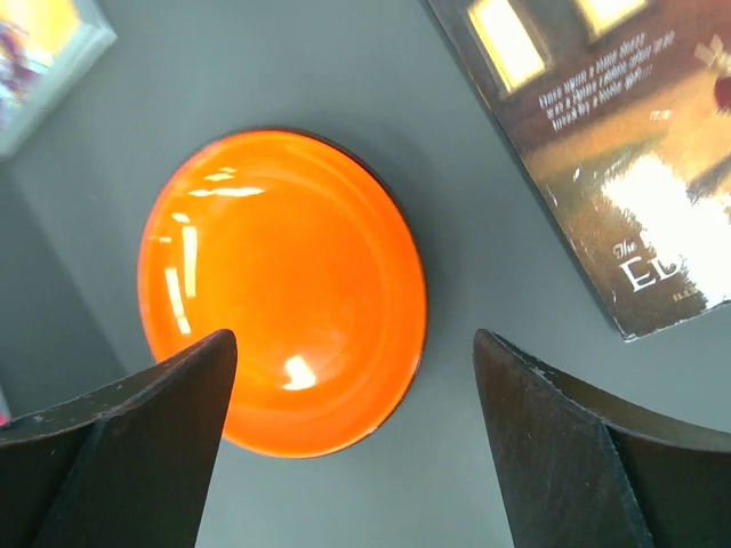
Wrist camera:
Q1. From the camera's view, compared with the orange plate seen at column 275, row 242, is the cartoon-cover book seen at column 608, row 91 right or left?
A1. right

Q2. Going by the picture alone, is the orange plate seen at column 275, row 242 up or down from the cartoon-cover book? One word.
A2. down

